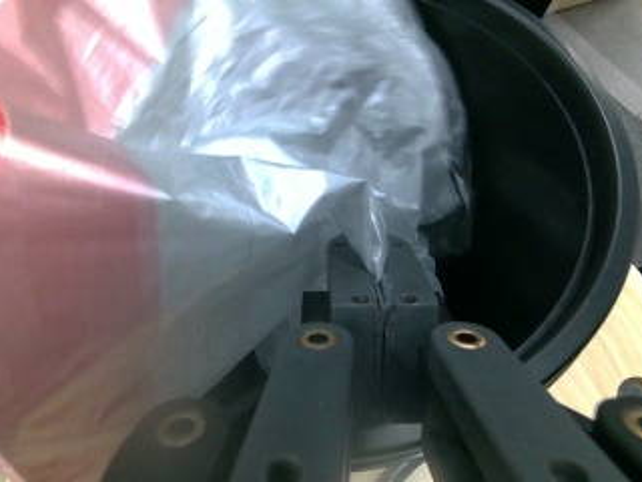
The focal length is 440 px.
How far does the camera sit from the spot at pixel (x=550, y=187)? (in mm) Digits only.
196
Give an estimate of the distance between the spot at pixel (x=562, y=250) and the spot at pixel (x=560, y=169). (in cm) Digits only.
3.7
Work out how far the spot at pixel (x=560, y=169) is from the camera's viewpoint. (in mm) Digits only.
191
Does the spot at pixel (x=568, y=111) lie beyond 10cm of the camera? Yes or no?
yes
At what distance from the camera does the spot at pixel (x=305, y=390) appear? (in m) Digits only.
0.060
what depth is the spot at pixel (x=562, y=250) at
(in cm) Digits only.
18.2
